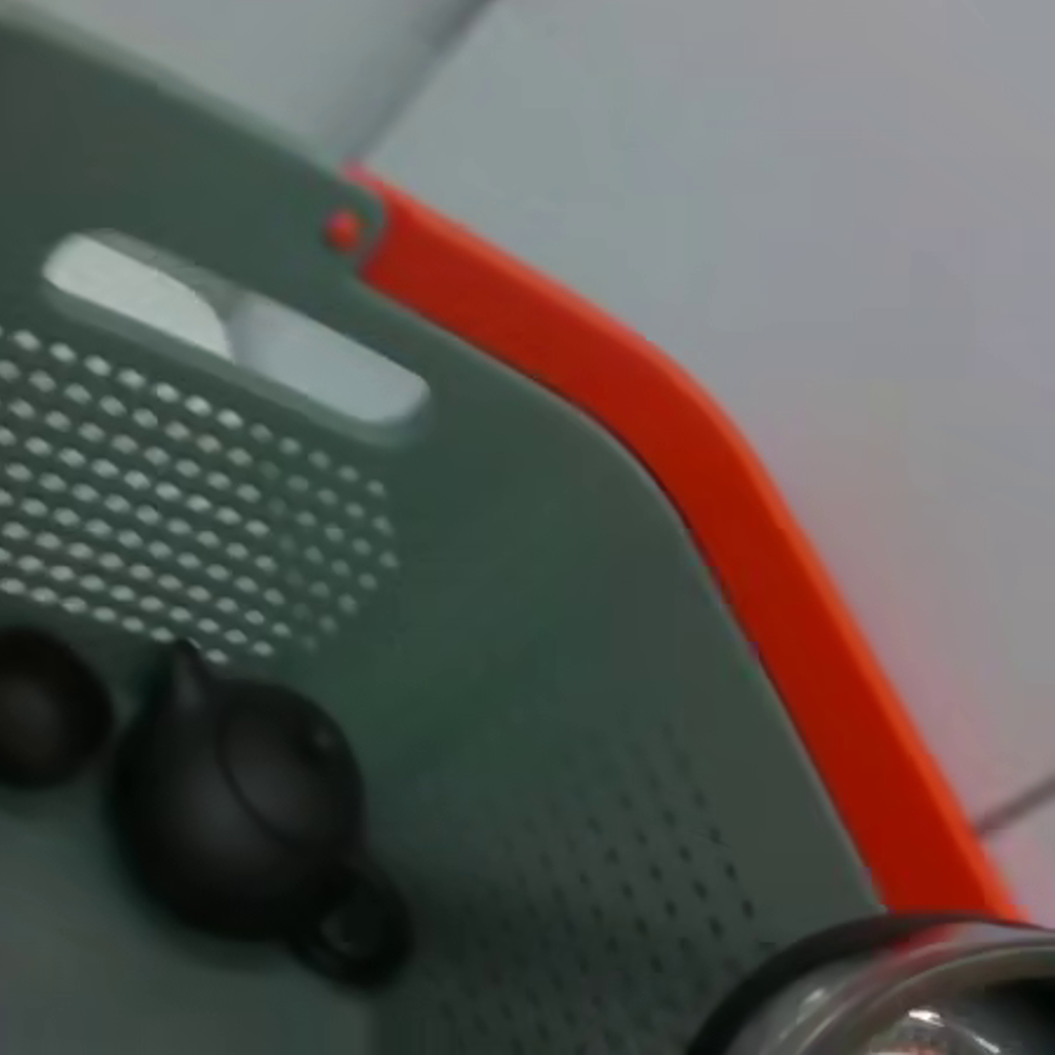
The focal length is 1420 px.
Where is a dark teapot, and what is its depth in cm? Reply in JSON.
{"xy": [240, 821], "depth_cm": 38.8}
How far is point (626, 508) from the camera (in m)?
0.391
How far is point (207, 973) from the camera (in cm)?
39.8
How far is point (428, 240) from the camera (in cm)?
34.1
